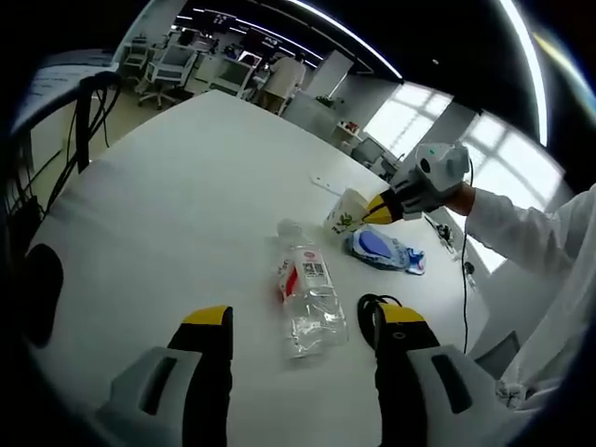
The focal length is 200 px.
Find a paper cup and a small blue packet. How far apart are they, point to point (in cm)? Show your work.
Paper cup: pixel (345, 219), depth: about 32.8 cm
Small blue packet: pixel (367, 244), depth: about 41.9 cm
Gap in the image plane: about 9.0 cm
Depth gap = 41.9 - 32.8 = 9.1 cm
Straight-line distance = sqrt(gap in the image plane^2 + depth gap^2) = sqrt(9.0^2 + 9.1^2) = 12.8 cm
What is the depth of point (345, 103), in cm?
528.2
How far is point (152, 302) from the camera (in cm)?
12.9
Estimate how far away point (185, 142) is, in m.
0.32
